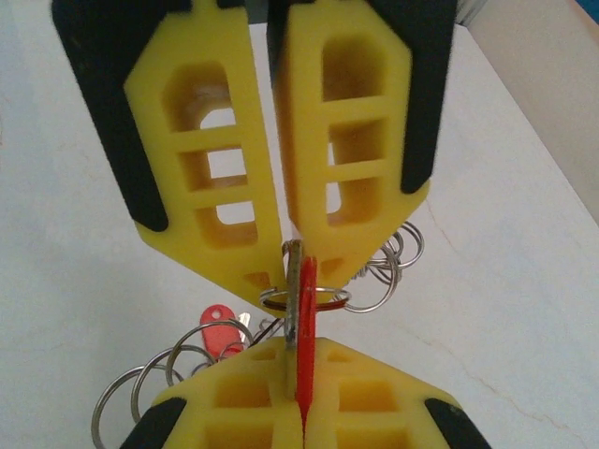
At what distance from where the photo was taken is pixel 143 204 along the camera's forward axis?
64 mm

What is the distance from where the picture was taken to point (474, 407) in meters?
0.27

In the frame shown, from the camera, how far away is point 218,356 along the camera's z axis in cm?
22.0

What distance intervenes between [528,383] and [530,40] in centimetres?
57.7

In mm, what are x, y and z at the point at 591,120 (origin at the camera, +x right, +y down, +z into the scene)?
(427, -151, 528)

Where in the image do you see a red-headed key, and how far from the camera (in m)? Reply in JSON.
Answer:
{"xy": [307, 374], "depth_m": 0.063}

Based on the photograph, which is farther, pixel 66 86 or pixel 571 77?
pixel 571 77

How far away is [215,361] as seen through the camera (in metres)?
0.22

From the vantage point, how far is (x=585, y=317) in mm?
377

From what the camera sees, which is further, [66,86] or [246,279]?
[66,86]

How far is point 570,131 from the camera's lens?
55.3 cm

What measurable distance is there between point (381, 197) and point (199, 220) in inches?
1.37

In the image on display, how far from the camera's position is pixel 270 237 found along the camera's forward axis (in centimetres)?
7.2

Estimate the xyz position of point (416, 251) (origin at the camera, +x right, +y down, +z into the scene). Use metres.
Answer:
(0.109, 0.024, 0.335)

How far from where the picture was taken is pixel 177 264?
24.4cm

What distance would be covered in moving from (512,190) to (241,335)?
0.39m

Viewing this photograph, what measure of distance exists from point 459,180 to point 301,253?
39.6 centimetres

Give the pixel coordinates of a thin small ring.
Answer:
(322, 301)

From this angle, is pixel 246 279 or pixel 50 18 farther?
pixel 50 18
